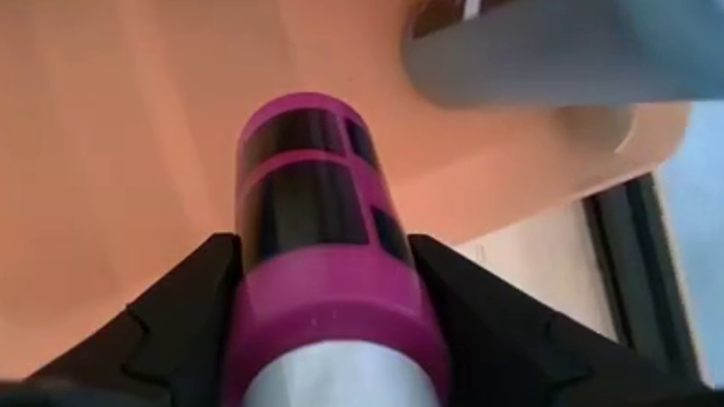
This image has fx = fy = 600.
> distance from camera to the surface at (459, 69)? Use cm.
Approximately 19.4 cm
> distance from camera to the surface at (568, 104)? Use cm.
Approximately 16.4 cm
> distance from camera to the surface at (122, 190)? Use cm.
Approximately 22.3 cm
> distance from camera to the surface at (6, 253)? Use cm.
Approximately 21.6 cm
